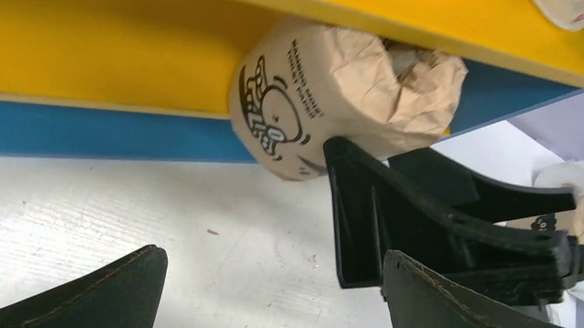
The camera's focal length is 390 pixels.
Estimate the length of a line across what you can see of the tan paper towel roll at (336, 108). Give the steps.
Physical size ≈ 12.4 cm
Opposite edges: (234, 82), (441, 135)
Apparent size = √((441 − 234)² + (135 − 82)²) = 214 px
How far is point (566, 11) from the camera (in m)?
0.24
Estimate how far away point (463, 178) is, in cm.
25.3
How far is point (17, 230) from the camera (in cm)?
32.5
